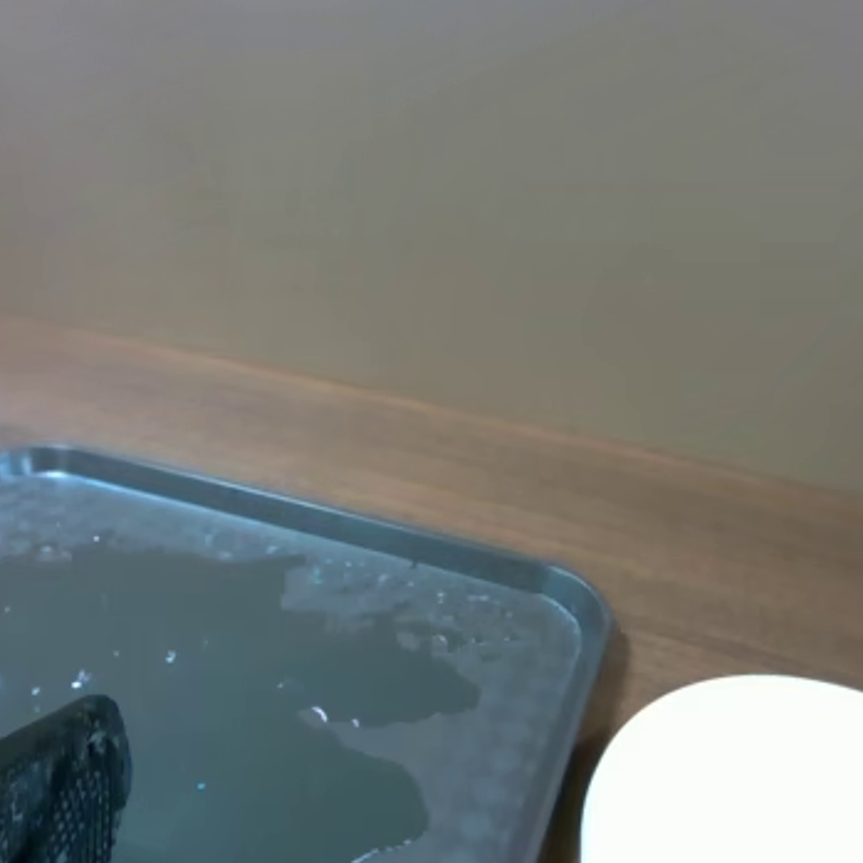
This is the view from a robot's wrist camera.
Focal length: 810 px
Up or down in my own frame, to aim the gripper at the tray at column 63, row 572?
You'd move down.
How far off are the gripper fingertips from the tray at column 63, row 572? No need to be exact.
406 mm away.
